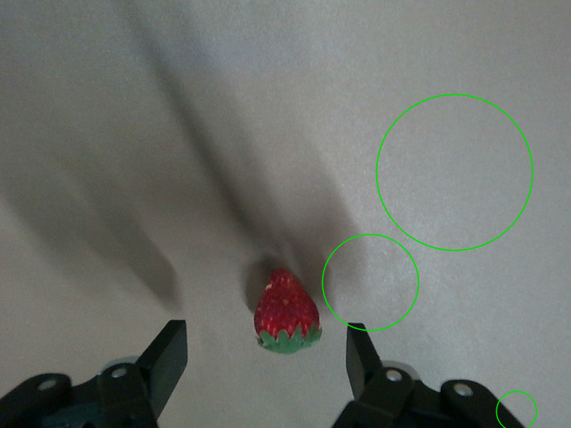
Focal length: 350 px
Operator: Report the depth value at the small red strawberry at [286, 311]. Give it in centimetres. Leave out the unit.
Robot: 14.8
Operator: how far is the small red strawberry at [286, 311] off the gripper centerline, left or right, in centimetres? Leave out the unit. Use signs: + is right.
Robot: 1.0
